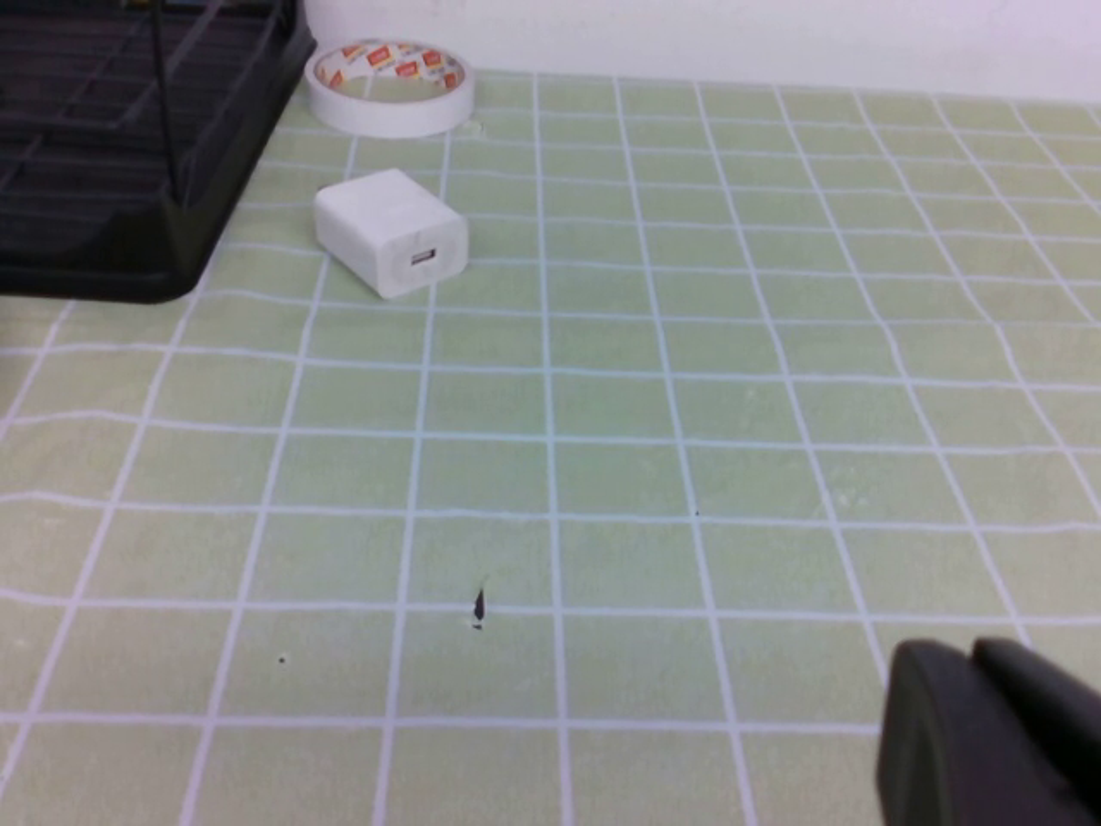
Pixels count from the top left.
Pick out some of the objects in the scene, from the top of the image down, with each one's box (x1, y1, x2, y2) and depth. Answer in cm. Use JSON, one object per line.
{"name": "black plastic tray", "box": [0, 0, 315, 303], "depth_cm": 43.8}
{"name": "white tape roll", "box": [304, 38, 475, 138], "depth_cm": 61.4}
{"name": "white rectangular box", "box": [315, 169, 470, 299], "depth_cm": 44.2}

